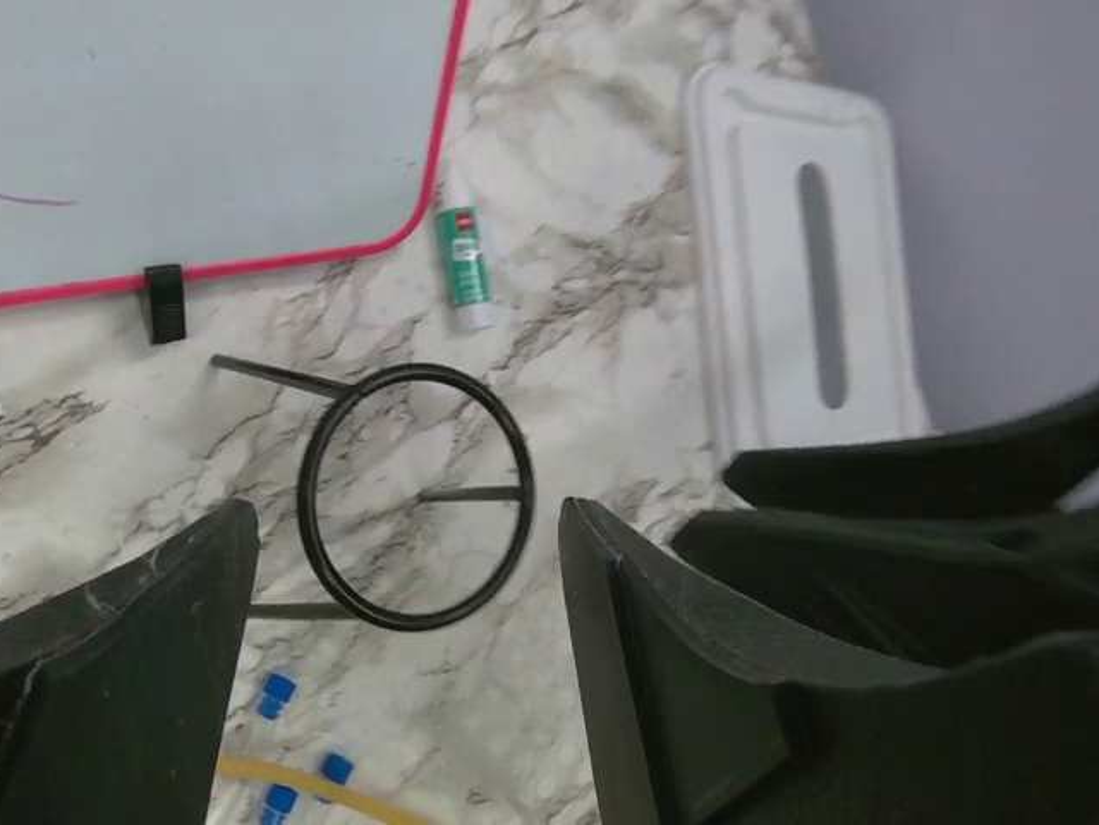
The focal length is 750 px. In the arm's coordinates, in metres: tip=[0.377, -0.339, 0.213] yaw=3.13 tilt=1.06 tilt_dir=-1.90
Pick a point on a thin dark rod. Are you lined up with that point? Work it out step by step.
Thin dark rod: pixel (241, 365)
Spot straight below the gripper: (294, 511)
Gap right in the picture: about 0.012 m, after correcting for the viewing angle (in raw pixels, the point is left of the landing spot)
Gap up in the picture: about 0.061 m
Picture right, in the arm's axes = (cos(yaw), sin(yaw)) = (cos(3.13), sin(3.13)) = (-1.000, 0.012)
Picture up, in the arm's axes = (-sin(yaw), cos(yaw)) = (-0.012, -1.000)
Move = gap right * picture right + gap up * picture up = 0.012 * (-1.000, 0.012) + 0.061 * (-0.012, -1.000) = (-0.013, -0.061) m
New position = tip + move = (0.377, -0.339) + (-0.013, -0.061) = (0.364, -0.400) m
Distance to move = sqrt((-0.013)^2 + (-0.061)^2) = 0.062 m
Lined up (within 0.02 m)? 0.062 >= 0.02, so no
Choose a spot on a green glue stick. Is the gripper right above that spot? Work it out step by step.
Green glue stick: pixel (464, 258)
Spot straight below the gripper: (294, 511)
Gap right in the picture: about 0.116 m
Gap up in the picture: about 0.120 m
Picture right, in the arm's axes = (cos(yaw), sin(yaw)) = (cos(3.13), sin(3.13)) = (-1.000, 0.012)
Picture up, in the arm's axes = (-sin(yaw), cos(yaw)) = (-0.012, -1.000)
Move = gap right * picture right + gap up * picture up = 0.116 * (-1.000, 0.012) + 0.120 * (-0.012, -1.000) = (-0.117, -0.119) m
New position = tip + move = (0.377, -0.339) + (-0.117, -0.119) = (0.260, -0.458) m
Distance to move = sqrt((-0.117)^2 + (-0.119)^2) = 0.167 m
Lined up (within 0.02 m)? 0.167 >= 0.02, so no
